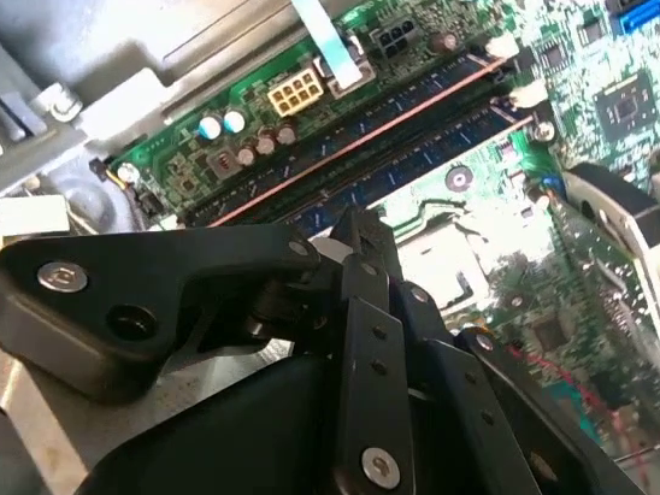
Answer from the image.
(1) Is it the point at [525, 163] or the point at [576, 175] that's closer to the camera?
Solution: point at [576, 175]
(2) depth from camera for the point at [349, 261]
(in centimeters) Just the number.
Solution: 12
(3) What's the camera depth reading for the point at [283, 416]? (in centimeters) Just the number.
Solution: 7
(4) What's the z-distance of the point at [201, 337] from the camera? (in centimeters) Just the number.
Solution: 10
